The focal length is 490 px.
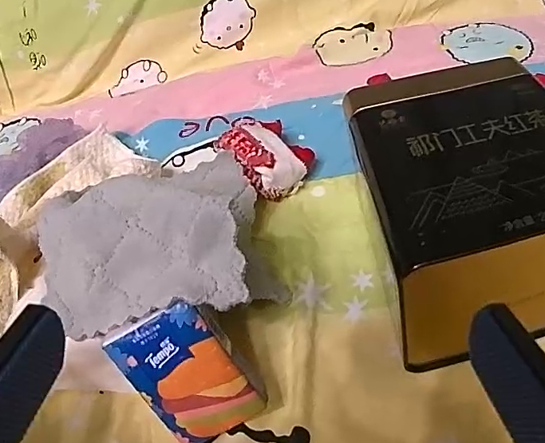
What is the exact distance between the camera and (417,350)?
0.226 m

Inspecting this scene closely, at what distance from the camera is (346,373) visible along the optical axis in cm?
25.2

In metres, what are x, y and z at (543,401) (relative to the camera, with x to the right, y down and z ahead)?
(0.049, 0.034, 0.075)

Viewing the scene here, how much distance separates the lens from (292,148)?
0.365m

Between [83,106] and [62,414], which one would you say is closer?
[62,414]

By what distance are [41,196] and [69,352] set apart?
176 millimetres

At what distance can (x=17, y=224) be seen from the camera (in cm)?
34.9

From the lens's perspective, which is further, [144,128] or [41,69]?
[41,69]

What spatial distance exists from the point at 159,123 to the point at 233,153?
0.471 ft

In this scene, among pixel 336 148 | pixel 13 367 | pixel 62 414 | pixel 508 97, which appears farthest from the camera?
pixel 336 148

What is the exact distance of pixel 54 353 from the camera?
102mm

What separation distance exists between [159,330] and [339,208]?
6.72 inches

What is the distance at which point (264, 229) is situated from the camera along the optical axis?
342 millimetres

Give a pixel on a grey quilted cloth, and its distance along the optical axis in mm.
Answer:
[141, 253], 239 mm

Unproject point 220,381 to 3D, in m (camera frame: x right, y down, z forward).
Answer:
(-0.024, 0.076, 0.223)

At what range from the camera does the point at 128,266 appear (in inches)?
9.39

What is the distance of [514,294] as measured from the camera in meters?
0.202

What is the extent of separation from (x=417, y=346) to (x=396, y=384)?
0.099 ft

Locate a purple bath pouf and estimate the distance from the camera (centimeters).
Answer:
(31, 143), 42.8 centimeters

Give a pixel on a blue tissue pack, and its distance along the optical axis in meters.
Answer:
[191, 368], 0.220 meters
